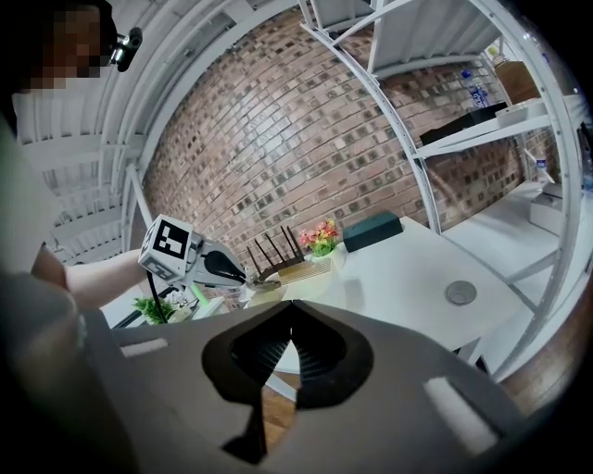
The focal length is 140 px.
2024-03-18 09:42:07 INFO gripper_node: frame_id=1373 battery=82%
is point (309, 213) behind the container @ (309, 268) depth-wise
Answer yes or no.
yes
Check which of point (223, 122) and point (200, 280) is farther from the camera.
That would be point (223, 122).
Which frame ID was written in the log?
1373
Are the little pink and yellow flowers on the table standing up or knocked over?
The flowers are standing upright.
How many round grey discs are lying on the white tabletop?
One
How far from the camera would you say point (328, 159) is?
That's 60.7 centimetres.
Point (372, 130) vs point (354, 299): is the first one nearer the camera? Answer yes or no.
no
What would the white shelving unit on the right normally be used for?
Storing or displaying things
